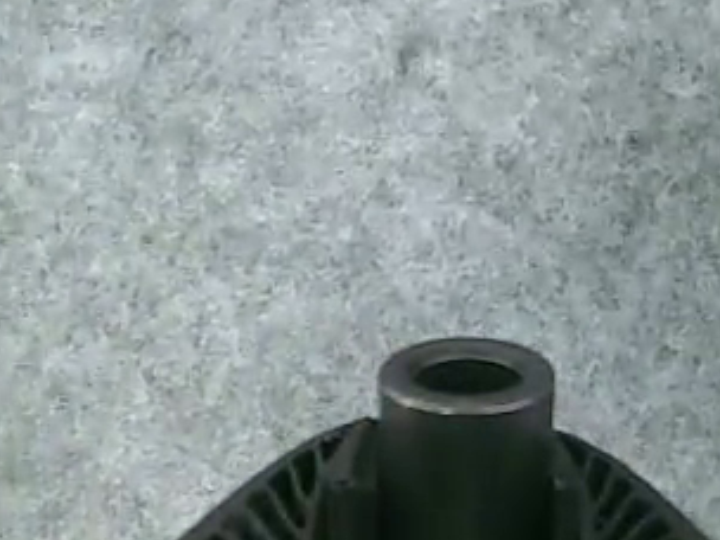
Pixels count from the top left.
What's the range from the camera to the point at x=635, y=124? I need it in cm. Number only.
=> 21.0
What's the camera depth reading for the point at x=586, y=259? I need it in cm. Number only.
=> 20.9
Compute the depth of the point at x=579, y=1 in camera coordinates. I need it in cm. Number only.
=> 21.8
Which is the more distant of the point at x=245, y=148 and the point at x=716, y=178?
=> point at x=245, y=148
